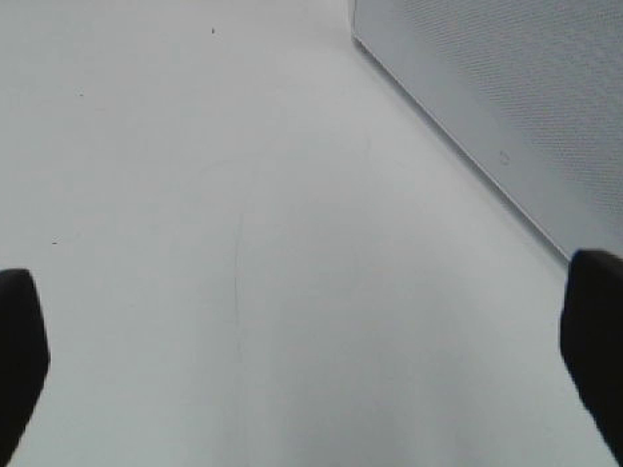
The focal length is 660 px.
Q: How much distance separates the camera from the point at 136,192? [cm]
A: 45.4
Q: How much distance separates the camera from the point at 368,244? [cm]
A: 43.5
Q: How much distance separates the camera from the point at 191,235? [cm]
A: 43.5
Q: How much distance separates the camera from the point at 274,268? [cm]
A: 42.2
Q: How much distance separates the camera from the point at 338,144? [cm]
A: 48.5
